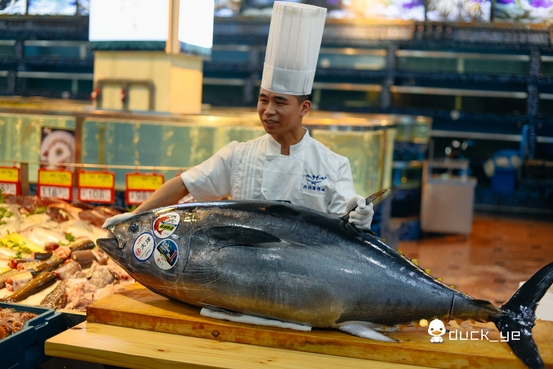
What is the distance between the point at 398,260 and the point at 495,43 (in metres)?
10.3

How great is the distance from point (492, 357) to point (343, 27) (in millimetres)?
10147

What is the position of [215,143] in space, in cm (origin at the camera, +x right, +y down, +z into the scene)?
(-45, -30, 360)

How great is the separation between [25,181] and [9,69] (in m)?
10.1

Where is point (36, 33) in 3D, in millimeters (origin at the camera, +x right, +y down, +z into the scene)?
(-5693, -3583, 11523)

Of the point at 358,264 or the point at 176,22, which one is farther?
the point at 176,22

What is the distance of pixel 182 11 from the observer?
4.11m

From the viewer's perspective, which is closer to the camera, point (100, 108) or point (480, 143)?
point (100, 108)

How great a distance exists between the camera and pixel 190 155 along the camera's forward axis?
3.64 metres

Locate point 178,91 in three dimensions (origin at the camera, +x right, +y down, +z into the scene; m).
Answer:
(-0.90, -0.85, 4.44)

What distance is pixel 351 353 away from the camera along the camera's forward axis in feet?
4.67

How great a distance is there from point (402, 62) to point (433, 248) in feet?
17.9

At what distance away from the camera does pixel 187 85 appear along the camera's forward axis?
182 inches

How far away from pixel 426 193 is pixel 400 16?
4.99 meters

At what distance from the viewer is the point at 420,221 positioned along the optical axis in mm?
7508

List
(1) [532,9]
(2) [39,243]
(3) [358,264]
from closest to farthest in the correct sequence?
(3) [358,264] → (2) [39,243] → (1) [532,9]

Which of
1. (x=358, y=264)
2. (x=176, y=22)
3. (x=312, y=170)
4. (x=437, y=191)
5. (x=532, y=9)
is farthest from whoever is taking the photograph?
(x=532, y=9)

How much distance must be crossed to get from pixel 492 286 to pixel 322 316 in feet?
13.4

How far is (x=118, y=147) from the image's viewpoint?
3.71 m

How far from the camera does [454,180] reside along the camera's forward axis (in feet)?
23.2

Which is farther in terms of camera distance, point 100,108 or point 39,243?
point 100,108

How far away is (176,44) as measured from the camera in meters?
4.14

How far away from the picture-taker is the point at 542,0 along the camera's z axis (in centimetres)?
1008
